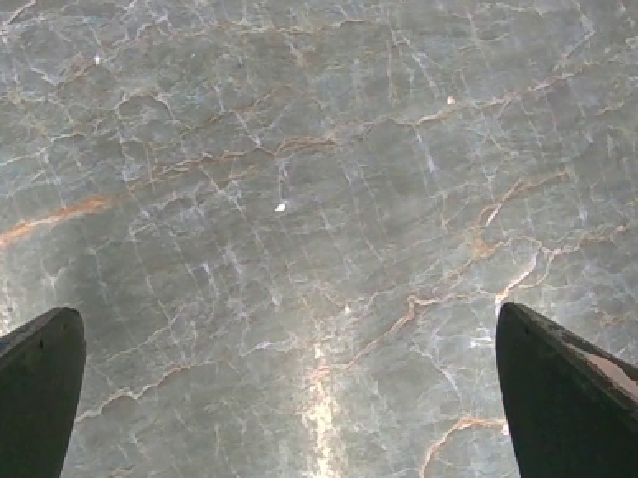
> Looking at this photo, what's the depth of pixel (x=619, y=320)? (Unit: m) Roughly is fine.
approximately 0.39 m
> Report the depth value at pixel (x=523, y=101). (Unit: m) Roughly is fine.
approximately 0.38 m
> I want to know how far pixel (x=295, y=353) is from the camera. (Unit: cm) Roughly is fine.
approximately 34 cm
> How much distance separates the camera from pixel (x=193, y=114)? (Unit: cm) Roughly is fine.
approximately 33 cm
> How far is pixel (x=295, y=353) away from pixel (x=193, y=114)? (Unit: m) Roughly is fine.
approximately 0.12 m
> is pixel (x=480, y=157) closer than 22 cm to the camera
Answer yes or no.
no
